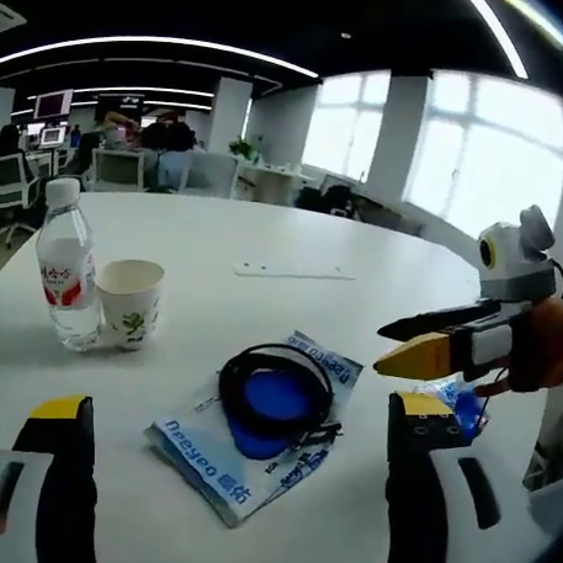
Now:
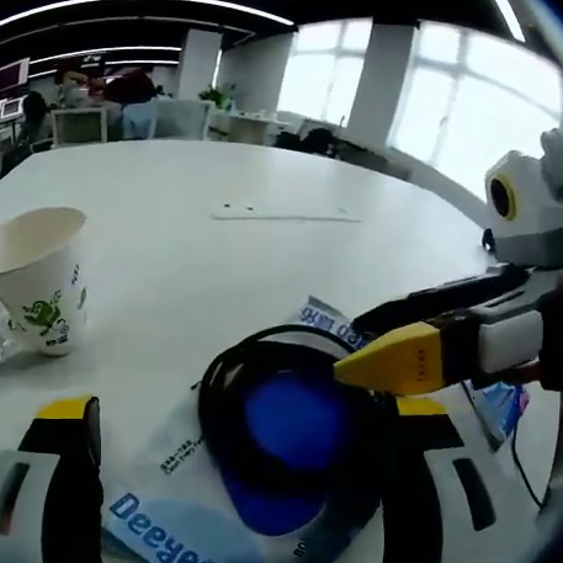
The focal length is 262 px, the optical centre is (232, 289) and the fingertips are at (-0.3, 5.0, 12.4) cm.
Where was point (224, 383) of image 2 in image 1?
[233, 371]
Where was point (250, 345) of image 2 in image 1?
[247, 354]
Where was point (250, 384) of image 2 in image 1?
[249, 374]
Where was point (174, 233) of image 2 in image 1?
[207, 282]
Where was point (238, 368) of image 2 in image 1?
[240, 366]
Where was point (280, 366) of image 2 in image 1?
[269, 364]
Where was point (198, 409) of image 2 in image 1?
[219, 383]
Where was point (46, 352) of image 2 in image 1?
[123, 347]
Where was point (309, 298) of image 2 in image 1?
[295, 331]
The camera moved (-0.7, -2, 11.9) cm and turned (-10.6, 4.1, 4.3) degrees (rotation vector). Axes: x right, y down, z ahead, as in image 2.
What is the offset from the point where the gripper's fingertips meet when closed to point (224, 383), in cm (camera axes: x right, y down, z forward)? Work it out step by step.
Match in image 1: (233, 371)
Lens distortion: small
Corrected for the turn = (233, 371) rotated by (10.6, -4.1, -4.3) degrees = (219, 321)
Disparity in y = 321 - 383 = -62 px
Pixels from centre = 321 - 289 = 32 px
Depth = (focal length * move down - pixels from centre * move ahead) / disparity = (262 * (-2) - 32 * 11.9) / (-62) = (-524 - 380.8) / (-62) = -904.8 / (-62) = 14.6 cm
Right of the camera: about -0.4 cm
Down from the camera: about 5.5 cm
Offset = (right, down, depth) - fingertips = (-0.4, 5.5, 14.6) - (-0.3, 5.0, 12.4) = (-0.1, 0.5, 2.2) cm
Between the fingers? no
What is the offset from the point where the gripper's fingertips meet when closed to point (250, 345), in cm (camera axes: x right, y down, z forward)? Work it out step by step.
Match in image 1: (247, 354)
Lens distortion: small
Corrected for the turn = (247, 354) rotated by (10.6, -4.1, -4.3) degrees = (231, 304)
Disparity in y = 304 - 345 = -41 px
Pixels from centre = 304 - 289 = 15 px
Depth = (focal length * move down - pixels from centre * move ahead) / disparity = (262 * (-2) - 15 * 11.9) / (-41) = (-524 - 178.5) / (-41) = -702.5 / (-41) = 17.1 cm
Right of the camera = (x - centre x) * depth / focal length = (250 - 232) * 17.1 / 262 = 1.2 cm
Down from the camera = (y - centre y) * depth / focal length = (345 - 289) * 17.1 / 262 = 3.7 cm
Offset = (right, down, depth) - fingertips = (1.2, 3.7, 17.1) - (-0.3, 5.0, 12.4) = (1.5, -1.3, 4.7) cm
Between the fingers? no
